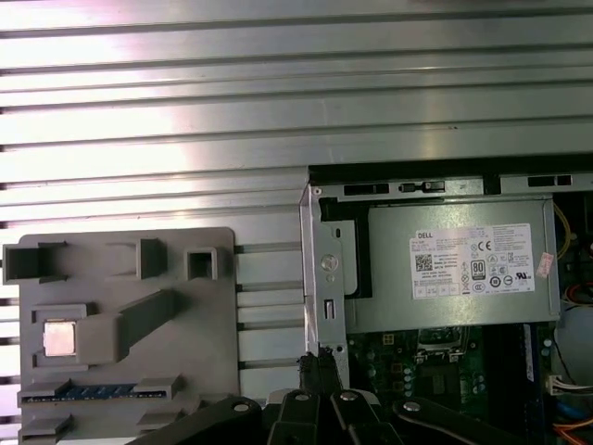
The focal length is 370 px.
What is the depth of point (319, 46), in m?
0.39
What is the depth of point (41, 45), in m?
0.38
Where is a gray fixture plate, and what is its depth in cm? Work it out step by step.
Location: (195, 345)
Opposite edges: (20, 338), (235, 330)
Apparent size = √((235 − 20)² + (338 − 330)²) = 215 px
Physical size ≈ 21.7 cm
Distance = focal length × physical size / apparent size = 370 × 21.7 / 215 = 37.3 cm
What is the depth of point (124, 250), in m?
0.37
